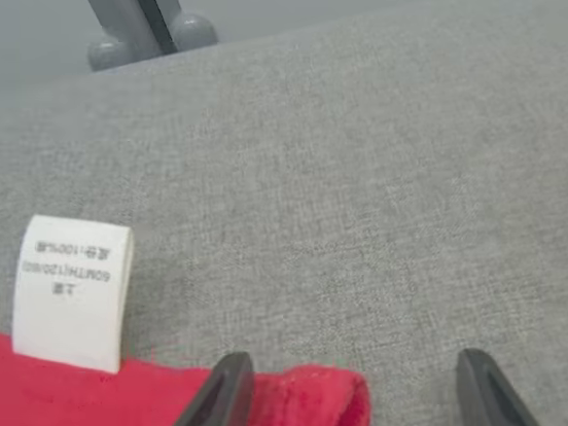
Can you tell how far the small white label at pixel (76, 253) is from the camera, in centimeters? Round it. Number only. 12
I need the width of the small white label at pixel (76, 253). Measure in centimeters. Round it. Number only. 3
